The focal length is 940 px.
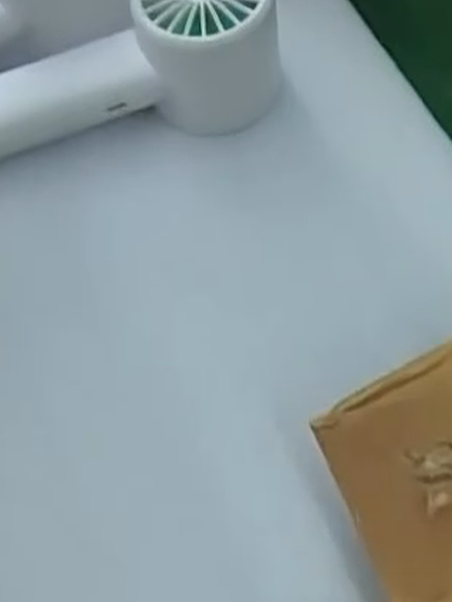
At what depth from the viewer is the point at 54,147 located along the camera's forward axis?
1.214ft

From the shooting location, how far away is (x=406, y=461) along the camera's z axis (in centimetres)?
24.2

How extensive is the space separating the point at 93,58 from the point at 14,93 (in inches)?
1.36

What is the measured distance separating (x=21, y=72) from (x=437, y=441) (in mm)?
220

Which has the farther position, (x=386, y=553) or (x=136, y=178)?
(x=136, y=178)

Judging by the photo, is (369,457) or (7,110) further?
(7,110)

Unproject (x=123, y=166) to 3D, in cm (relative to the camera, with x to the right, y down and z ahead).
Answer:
(-4.1, -5.4, 37.0)

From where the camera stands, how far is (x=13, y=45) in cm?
36.6

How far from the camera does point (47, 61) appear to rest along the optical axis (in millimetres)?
361

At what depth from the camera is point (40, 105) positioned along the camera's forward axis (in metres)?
0.364

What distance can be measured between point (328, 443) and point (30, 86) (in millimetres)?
193

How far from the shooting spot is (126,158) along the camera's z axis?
0.372 m

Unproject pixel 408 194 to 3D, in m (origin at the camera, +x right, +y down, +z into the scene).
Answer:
(0.069, -0.041, 0.360)

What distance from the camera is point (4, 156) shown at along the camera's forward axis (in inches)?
14.44

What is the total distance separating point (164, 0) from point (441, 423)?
19.8 cm

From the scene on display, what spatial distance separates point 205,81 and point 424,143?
9.0cm

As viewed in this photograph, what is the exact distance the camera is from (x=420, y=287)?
13.83 inches

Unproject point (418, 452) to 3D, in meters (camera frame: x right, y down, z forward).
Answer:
(0.047, 0.036, 0.239)

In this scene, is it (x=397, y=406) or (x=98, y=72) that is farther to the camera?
(x=98, y=72)

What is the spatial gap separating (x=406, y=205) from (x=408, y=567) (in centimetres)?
15.0

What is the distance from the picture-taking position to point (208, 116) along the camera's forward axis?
37.6cm
